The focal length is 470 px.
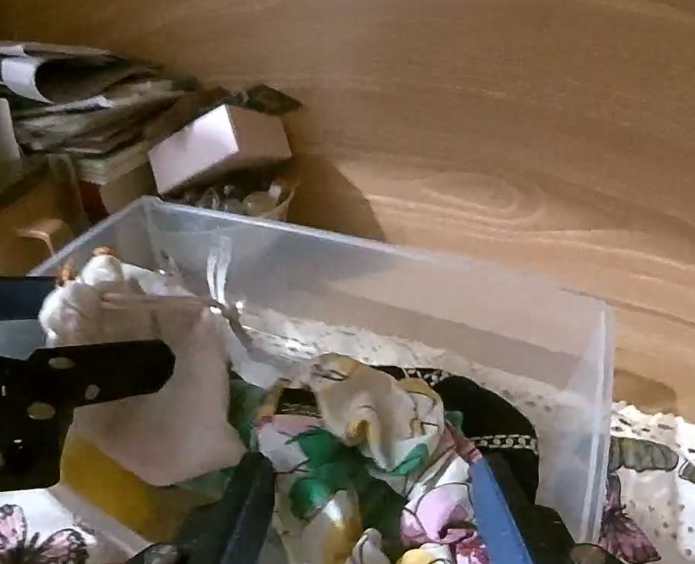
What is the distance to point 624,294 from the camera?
0.290m

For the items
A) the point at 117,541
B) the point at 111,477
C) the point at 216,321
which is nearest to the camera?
the point at 117,541

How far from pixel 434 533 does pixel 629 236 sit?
25.2 cm

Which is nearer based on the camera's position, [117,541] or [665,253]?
[117,541]

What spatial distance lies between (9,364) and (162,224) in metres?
0.171

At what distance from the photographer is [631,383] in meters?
0.231

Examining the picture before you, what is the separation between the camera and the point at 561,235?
0.292 metres

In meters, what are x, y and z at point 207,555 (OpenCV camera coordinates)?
(-0.026, 0.048, 0.072)

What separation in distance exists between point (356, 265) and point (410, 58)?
0.149m

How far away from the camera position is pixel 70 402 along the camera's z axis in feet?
0.359

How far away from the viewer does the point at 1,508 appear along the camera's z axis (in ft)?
0.539

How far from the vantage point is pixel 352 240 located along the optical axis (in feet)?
0.690

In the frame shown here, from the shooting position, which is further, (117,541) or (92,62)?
(92,62)

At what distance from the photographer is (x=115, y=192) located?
0.291 metres

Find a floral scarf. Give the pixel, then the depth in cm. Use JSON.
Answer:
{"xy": [383, 533], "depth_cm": 10.7}

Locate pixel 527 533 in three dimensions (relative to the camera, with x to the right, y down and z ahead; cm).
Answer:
(3.5, 4.8, 7.7)

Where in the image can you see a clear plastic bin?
[598, 395]

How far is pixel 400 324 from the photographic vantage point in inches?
9.57

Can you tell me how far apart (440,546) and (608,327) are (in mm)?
106

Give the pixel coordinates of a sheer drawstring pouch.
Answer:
(138, 334)
